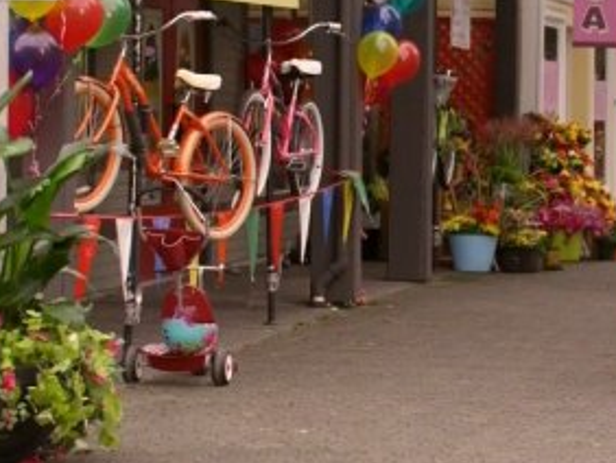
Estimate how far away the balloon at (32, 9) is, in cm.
1011.7
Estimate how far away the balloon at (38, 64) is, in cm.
1030.5
